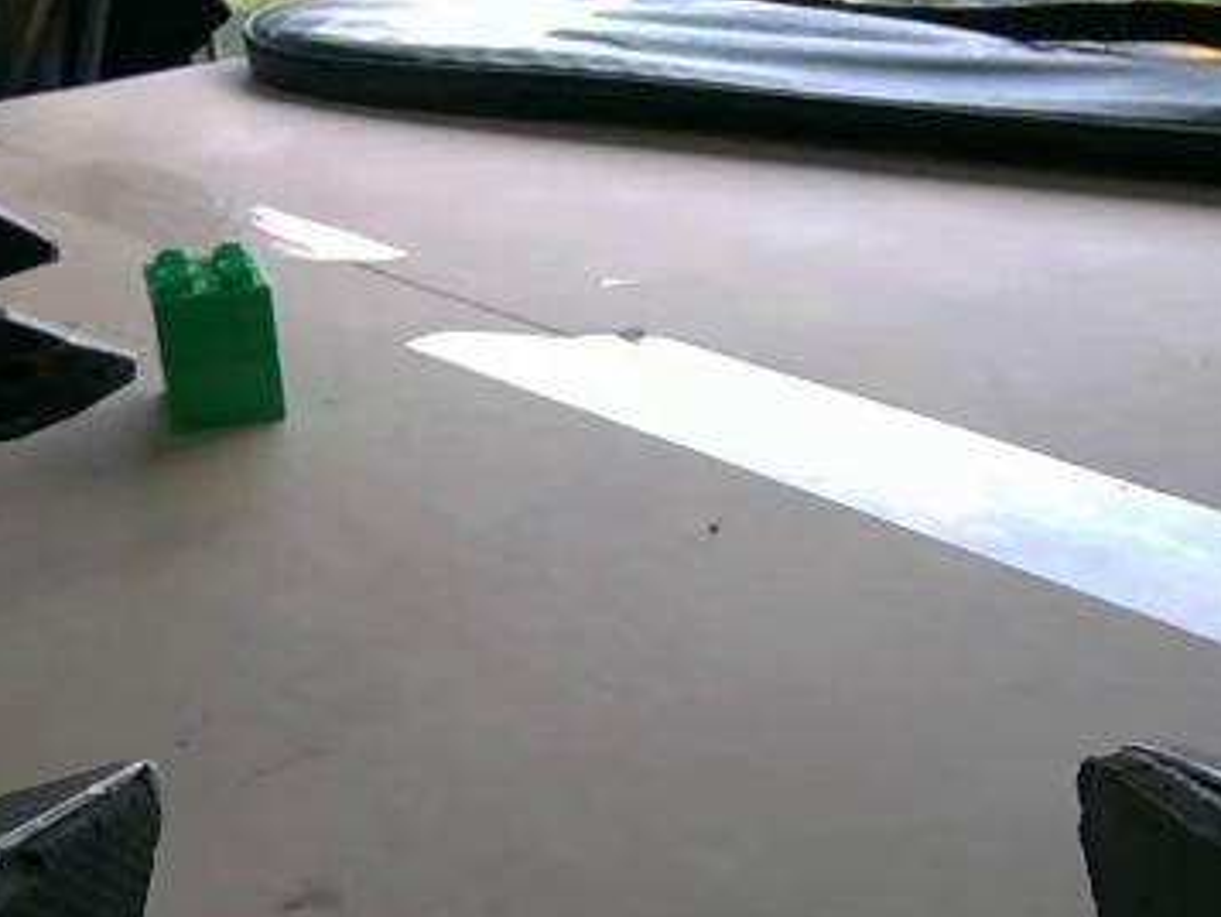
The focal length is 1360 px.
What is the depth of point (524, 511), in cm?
34.2
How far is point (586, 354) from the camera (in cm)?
43.3
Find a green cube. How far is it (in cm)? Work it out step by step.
Position in the image: (213, 306)
Opposite edges: (205, 263), (228, 425)
Apparent span = sqrt((228 - 205)^2 + (425 - 263)^2) = 164 px
True span: about 4.5 cm
Distance = focal length * true span / apparent span = 1360 * 4.5 / 164 = 37.3 cm
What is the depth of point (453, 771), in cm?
25.4
